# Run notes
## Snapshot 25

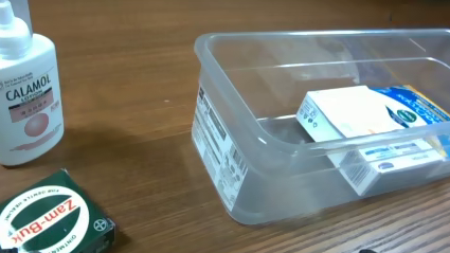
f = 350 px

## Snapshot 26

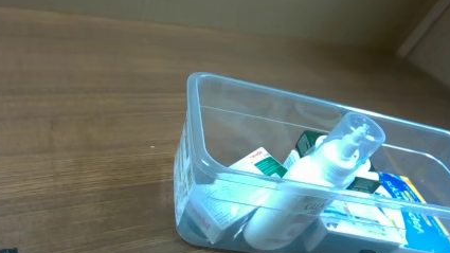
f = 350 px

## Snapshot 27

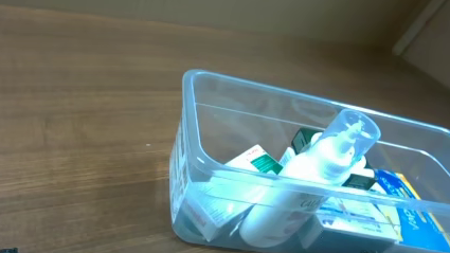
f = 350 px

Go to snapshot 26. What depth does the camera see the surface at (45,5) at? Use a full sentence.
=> The camera sees the surface at (45,5) at a depth of 53.4 cm.
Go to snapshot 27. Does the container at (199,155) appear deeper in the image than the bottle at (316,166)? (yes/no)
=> No.
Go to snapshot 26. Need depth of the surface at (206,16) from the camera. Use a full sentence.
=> The range from the camera to the surface at (206,16) is 69.0 cm.
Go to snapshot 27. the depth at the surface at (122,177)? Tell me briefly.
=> The depth at the surface at (122,177) is 31.4 cm.
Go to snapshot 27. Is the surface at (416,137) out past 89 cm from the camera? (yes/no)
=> No.
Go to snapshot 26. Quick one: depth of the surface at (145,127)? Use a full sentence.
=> In camera coordinates, the surface at (145,127) has a depth of 38.8 cm.
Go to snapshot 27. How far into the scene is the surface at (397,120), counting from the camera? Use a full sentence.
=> The distance from the camera to the surface at (397,120) is 38.9 cm.
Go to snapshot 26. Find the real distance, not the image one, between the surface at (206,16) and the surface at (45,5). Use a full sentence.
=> The surface at (45,5) lies at a distance from the surface at (206,16) of about 29.5 cm.
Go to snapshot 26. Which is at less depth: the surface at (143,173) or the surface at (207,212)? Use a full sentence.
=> The nearer to the camera, of the surface at (143,173) and the surface at (207,212), is the surface at (207,212).
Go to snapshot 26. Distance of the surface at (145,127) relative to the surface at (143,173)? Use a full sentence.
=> The segment joining the surface at (143,173) and the surface at (145,127) has a length of 7.4 cm.
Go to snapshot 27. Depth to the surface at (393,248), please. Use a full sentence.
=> The surface at (393,248) lies at roughly 32.5 cm from the camera.
